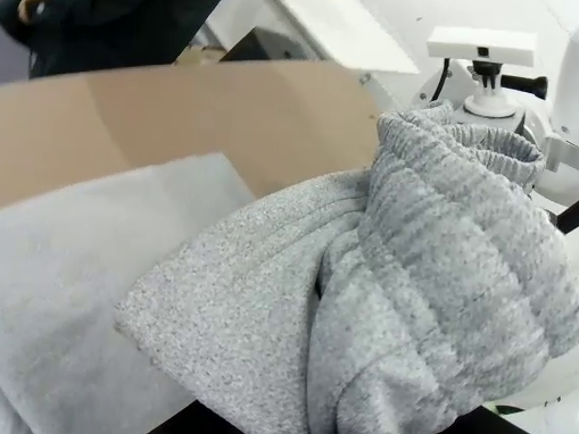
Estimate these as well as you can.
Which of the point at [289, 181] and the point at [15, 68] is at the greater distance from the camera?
The point at [15, 68] sits farther back.
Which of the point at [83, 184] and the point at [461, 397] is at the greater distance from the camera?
The point at [83, 184] sits farther back.
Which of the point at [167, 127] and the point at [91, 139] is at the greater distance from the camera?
The point at [167, 127] sits farther back.
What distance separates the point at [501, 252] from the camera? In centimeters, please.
Depth: 8 centimeters.
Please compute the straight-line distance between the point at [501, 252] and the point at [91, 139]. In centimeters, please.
32 centimeters or so.
